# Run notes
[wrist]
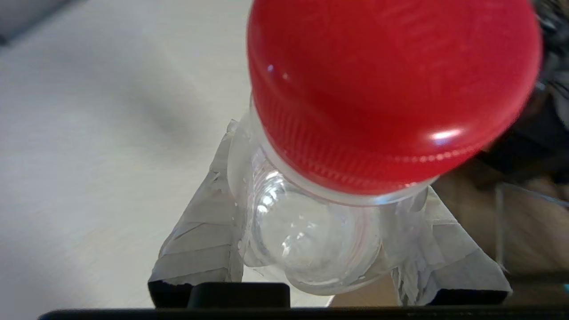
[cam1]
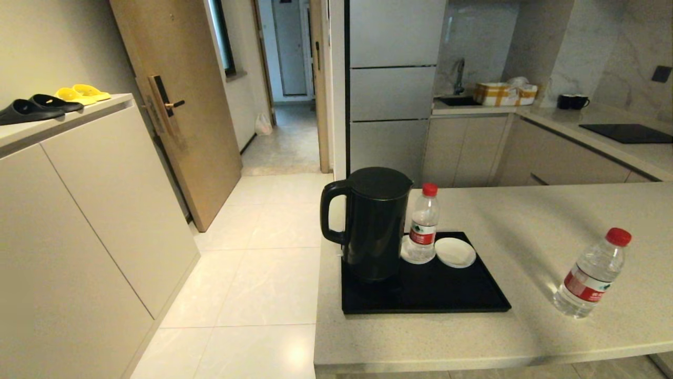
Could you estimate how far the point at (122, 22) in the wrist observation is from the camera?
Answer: about 40.7 cm
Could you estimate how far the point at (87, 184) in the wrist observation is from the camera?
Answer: about 31.9 cm
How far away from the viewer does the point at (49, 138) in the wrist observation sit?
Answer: about 33.3 cm
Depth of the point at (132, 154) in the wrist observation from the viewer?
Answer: about 33.8 cm
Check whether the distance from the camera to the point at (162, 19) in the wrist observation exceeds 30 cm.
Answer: yes
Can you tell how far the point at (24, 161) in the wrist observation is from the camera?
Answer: about 32.0 cm
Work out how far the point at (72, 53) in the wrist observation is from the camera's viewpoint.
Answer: about 37.8 cm
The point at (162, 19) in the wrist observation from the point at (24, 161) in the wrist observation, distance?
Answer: about 25.7 cm
